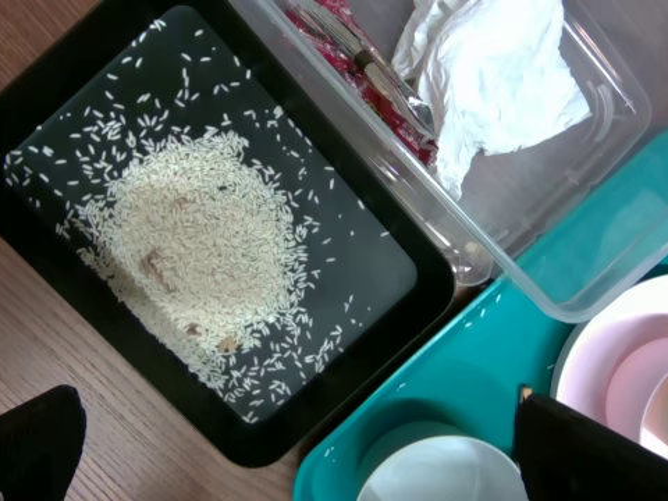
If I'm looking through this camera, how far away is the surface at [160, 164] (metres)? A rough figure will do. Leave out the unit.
0.29
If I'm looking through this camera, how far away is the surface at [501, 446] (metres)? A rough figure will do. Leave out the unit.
0.35
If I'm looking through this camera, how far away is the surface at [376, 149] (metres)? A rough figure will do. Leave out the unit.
0.31
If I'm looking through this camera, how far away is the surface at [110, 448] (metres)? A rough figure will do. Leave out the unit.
0.31
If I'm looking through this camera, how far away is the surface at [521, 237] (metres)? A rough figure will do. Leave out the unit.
0.33
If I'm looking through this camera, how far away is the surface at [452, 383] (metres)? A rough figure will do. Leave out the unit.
0.34
